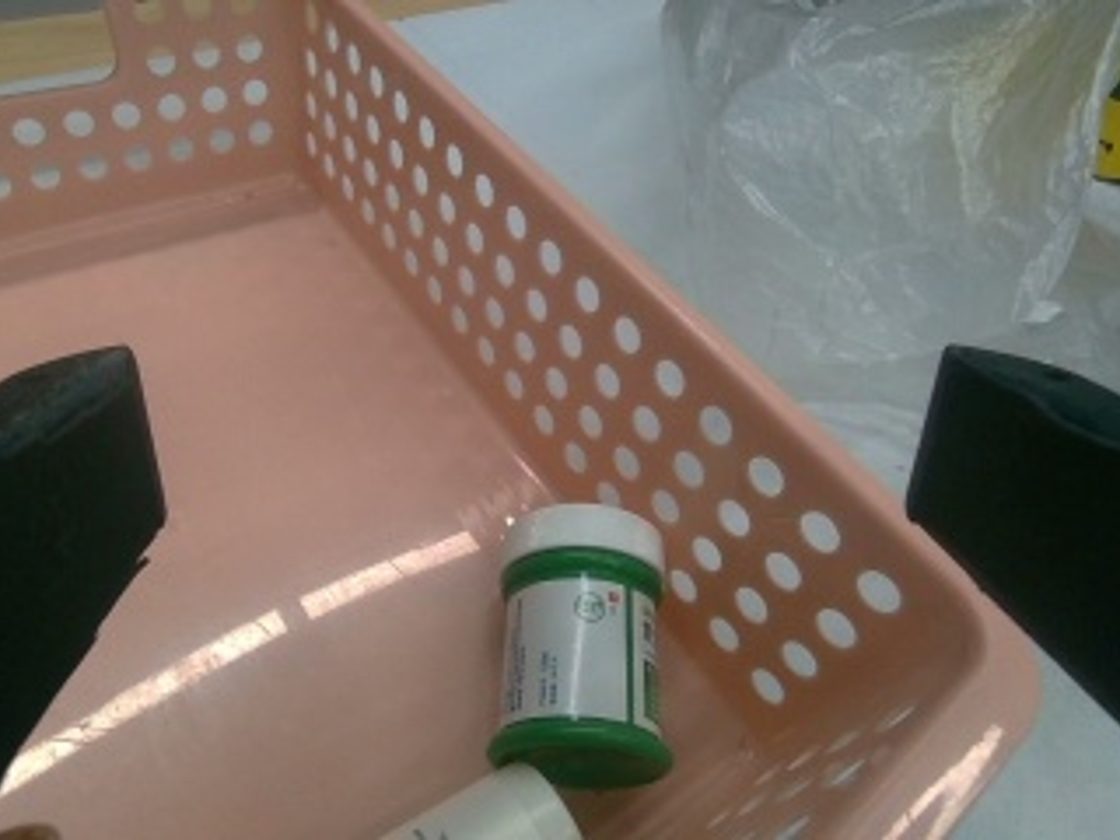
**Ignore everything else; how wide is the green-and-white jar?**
3.3 centimeters

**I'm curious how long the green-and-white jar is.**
6.2 centimeters

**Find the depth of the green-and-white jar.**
16.1 centimeters

